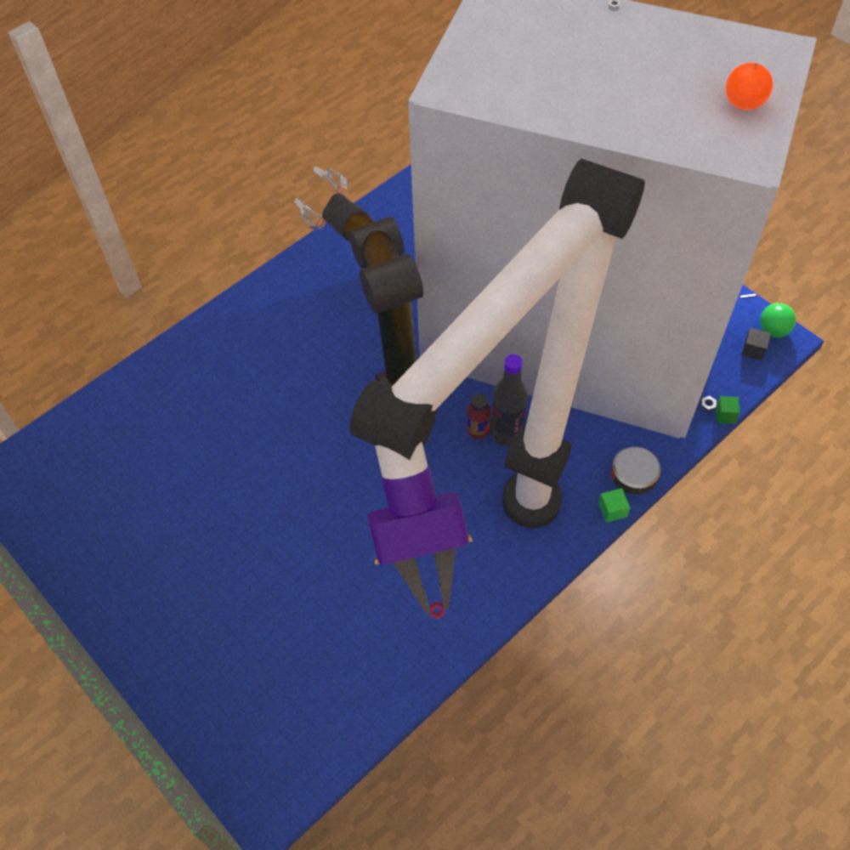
[INFO] the cube at (756, 343) distance to camera: 1.96 metres
[INFO] the block at (727, 410) depth (from camera): 1.89 metres
[INFO] depth reading for the can at (635, 470): 1.83 metres
